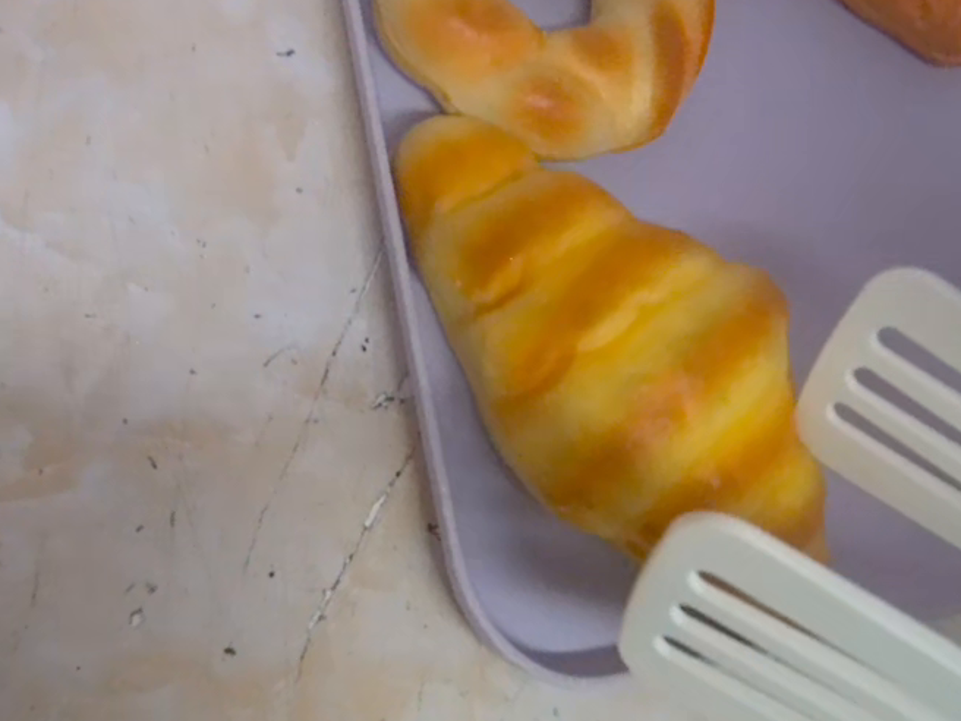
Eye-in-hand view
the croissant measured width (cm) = 7
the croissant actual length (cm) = 11
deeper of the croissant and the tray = tray
